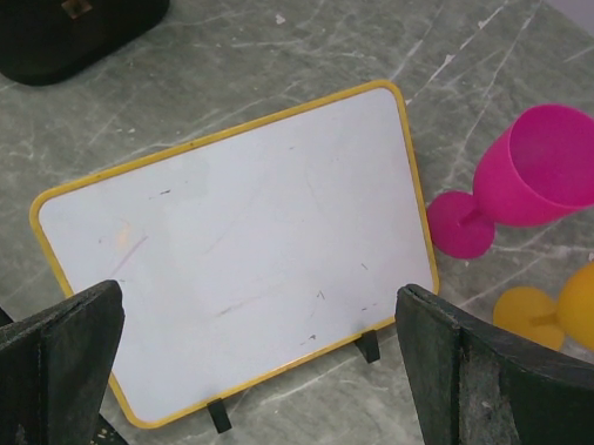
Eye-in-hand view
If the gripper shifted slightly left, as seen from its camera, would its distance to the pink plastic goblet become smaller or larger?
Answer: Larger
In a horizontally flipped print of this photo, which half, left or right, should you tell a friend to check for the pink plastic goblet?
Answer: Left
